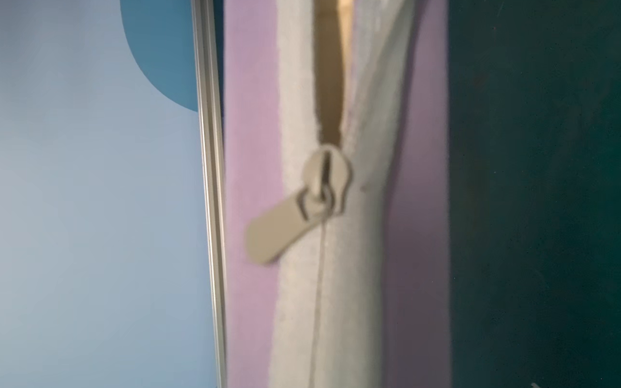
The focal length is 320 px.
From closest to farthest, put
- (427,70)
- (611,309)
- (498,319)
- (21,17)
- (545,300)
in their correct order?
(427,70) < (611,309) < (545,300) < (498,319) < (21,17)

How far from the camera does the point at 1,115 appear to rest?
1.357 feet

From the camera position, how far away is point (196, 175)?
0.505m

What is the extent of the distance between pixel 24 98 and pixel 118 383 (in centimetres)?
37.5

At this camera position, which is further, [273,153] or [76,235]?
[76,235]

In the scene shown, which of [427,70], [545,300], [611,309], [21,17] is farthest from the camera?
[21,17]

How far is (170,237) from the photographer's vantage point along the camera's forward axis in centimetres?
49.6

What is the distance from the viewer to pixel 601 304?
0.459 ft

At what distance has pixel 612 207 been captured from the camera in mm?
134

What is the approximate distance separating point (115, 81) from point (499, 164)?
0.487 m

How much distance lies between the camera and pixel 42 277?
438mm

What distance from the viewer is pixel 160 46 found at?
47.9cm

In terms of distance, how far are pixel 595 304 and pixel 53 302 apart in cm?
55.8

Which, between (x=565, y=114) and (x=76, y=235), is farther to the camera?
(x=76, y=235)

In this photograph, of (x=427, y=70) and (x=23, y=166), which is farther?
(x=23, y=166)

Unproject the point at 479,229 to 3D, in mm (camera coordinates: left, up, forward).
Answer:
(-104, -20, 192)

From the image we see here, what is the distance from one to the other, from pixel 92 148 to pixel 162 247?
15.8cm

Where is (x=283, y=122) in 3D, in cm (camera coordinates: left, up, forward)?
(0.6, 1.5, 7.1)

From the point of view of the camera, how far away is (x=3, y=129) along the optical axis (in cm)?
41.6

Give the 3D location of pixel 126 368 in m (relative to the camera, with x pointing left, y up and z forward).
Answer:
(0.257, -0.229, 0.480)

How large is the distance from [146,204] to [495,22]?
0.469 metres

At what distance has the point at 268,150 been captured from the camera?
72mm

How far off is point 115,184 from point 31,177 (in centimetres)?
9.0
